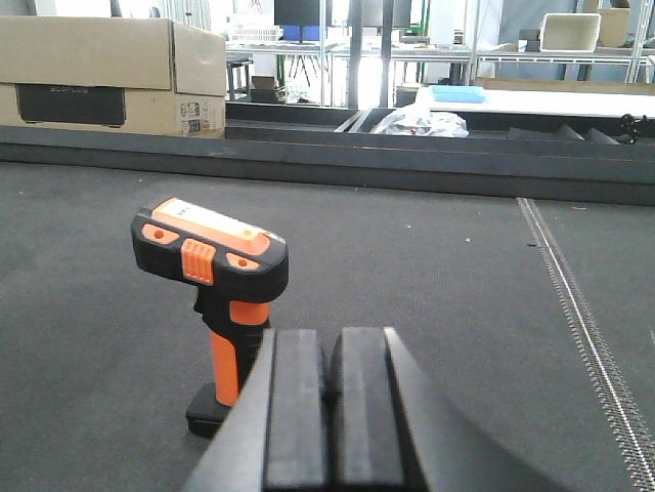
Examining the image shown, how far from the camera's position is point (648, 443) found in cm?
40.0

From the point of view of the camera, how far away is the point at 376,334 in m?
0.118

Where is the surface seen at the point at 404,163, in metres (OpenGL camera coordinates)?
(0.150, 0.123, -0.944)

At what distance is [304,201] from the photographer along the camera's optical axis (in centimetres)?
90.4

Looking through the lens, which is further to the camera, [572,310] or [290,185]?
[290,185]

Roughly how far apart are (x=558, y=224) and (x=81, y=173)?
35.33 inches

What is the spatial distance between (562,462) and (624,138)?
1.647 meters

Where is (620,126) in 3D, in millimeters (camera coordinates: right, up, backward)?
(1005, 349, -1738)

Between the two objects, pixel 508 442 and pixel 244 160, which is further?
pixel 244 160

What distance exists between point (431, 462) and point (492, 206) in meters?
0.853

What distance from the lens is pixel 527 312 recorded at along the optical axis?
0.575 m

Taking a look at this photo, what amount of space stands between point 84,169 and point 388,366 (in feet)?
3.633

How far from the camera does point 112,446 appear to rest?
1.304 ft

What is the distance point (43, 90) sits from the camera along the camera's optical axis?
106.5 centimetres

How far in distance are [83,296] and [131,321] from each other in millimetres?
91

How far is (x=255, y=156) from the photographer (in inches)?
39.32

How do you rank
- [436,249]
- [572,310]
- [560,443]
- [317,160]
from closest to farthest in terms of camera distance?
[560,443] < [572,310] < [436,249] < [317,160]

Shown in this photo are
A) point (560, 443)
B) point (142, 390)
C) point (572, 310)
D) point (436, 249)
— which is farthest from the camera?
point (436, 249)

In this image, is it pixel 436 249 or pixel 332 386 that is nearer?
pixel 332 386

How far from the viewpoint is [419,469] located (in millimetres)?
74

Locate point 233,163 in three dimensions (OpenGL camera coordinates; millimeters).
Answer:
(-178, 132, -1017)

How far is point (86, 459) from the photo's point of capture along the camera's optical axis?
38.6cm

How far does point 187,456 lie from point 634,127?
1.790 m
